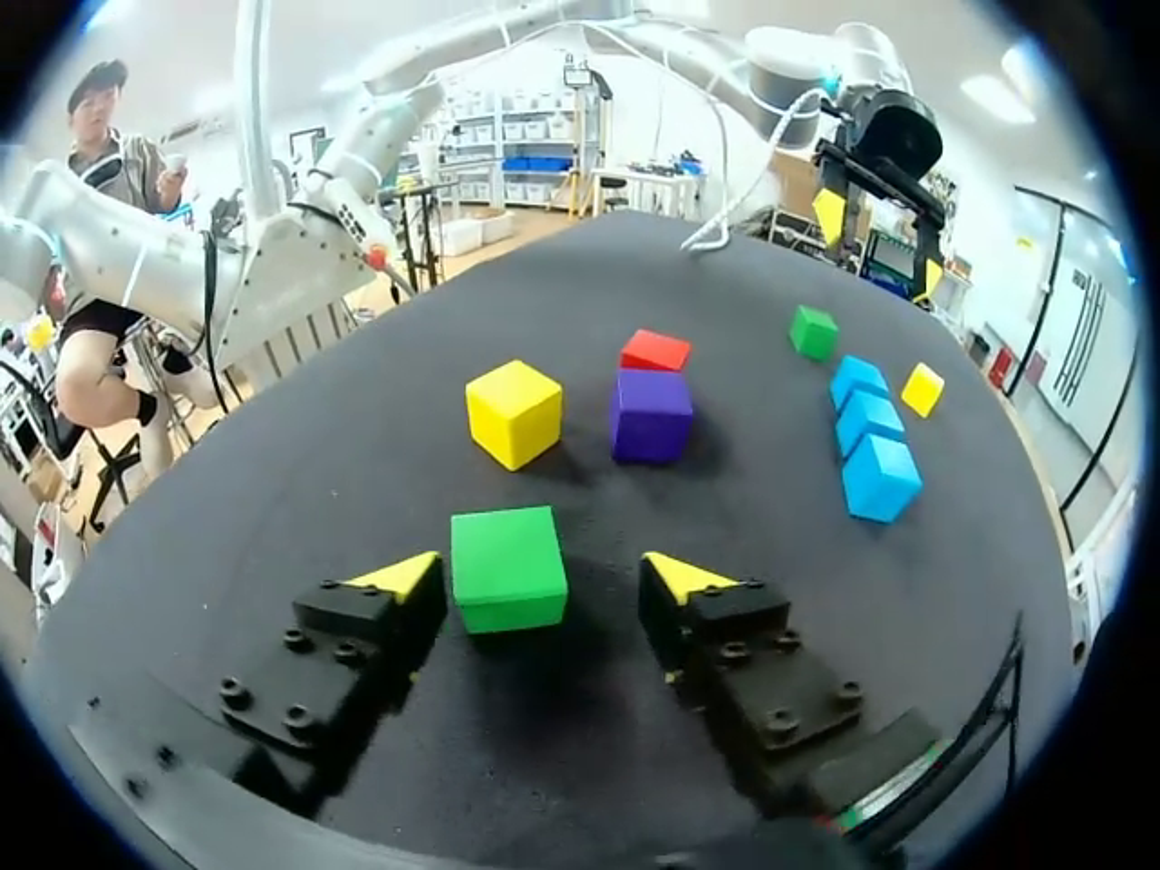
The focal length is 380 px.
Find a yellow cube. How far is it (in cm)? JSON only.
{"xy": [513, 399], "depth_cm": 14.9}
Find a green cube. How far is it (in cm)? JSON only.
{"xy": [510, 584], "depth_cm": 9.4}
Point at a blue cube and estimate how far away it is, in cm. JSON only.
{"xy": [879, 475], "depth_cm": 12.4}
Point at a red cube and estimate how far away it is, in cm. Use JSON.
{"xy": [655, 352], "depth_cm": 18.1}
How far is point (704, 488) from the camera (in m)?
0.157
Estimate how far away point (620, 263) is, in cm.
37.5
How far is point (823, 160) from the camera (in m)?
0.192
